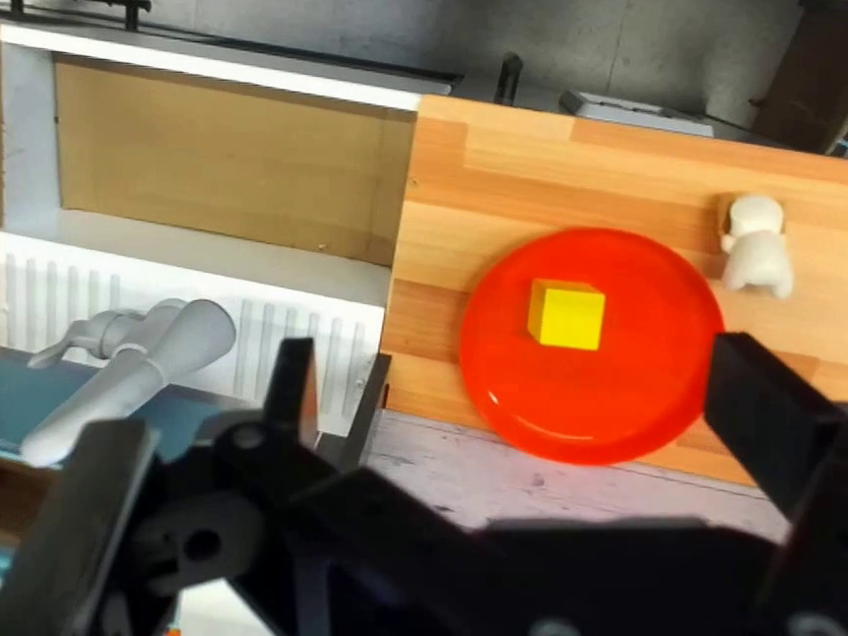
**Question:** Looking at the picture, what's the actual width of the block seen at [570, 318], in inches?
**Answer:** 2.0 inches

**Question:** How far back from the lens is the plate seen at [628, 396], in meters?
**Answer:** 0.543 meters

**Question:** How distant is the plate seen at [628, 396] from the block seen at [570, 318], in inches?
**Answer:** 3.5 inches

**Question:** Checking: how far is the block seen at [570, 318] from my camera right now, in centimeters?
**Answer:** 50.4 centimeters

